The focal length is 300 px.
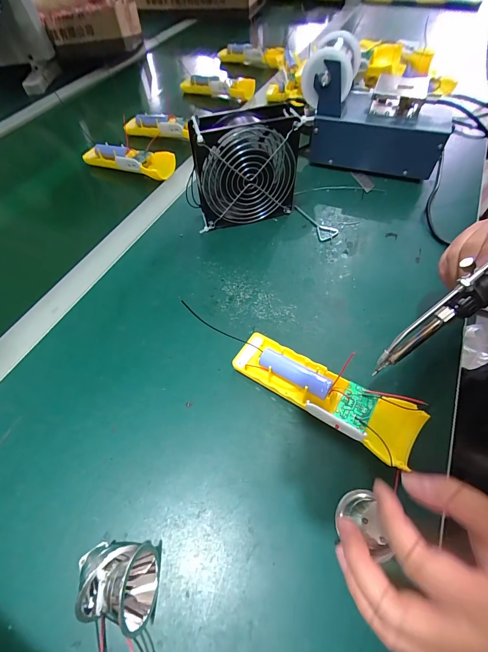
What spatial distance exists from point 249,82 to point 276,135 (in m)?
0.388

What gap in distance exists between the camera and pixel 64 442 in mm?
265

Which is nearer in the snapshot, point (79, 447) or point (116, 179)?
point (79, 447)

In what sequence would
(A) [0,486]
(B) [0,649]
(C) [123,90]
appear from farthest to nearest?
(C) [123,90] → (A) [0,486] → (B) [0,649]

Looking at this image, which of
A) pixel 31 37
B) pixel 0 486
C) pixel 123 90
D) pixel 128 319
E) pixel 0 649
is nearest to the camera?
pixel 0 649

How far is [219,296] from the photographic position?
351 millimetres

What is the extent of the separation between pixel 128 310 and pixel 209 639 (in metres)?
0.286

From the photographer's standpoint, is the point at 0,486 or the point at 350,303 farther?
the point at 350,303

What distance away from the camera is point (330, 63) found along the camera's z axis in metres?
0.375

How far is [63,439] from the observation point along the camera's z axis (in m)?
0.267

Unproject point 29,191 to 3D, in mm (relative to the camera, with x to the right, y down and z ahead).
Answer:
(-642, -403, 910)

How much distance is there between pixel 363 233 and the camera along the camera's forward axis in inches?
15.70

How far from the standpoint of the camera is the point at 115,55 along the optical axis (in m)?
0.772

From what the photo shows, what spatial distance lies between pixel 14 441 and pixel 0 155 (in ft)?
3.016

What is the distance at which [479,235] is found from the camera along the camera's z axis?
0.215m

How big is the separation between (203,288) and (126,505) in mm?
225

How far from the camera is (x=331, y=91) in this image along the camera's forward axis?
39.5cm

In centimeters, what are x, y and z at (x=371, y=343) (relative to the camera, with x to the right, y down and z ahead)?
(13.0, 1.8, 30.9)

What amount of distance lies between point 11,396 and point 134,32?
95.7 cm

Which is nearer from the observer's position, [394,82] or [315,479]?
[315,479]

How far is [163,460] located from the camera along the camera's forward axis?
256 mm

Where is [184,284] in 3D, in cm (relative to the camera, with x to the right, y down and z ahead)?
(-7.1, -4.9, 36.1)

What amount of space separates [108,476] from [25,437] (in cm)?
8.6
